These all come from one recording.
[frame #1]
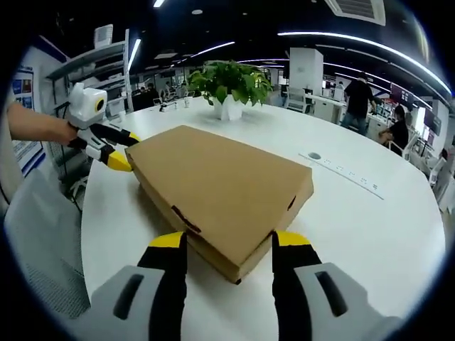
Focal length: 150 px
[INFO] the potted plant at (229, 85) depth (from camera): 559 mm
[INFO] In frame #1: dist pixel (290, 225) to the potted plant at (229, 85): 567 mm
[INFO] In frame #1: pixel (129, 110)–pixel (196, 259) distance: 2227 mm
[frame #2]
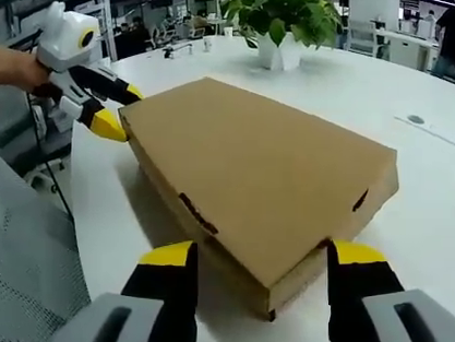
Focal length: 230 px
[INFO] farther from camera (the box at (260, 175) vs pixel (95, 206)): pixel (95, 206)
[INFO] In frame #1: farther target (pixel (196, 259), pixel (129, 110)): pixel (129, 110)
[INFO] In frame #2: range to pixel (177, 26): 5180 mm
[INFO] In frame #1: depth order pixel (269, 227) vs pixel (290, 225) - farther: pixel (290, 225)
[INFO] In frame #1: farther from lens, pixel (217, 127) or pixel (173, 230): pixel (217, 127)
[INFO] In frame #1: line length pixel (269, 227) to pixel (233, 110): 651 mm
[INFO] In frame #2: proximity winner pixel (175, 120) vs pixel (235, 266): pixel (235, 266)
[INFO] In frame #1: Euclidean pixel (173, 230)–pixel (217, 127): 484 mm
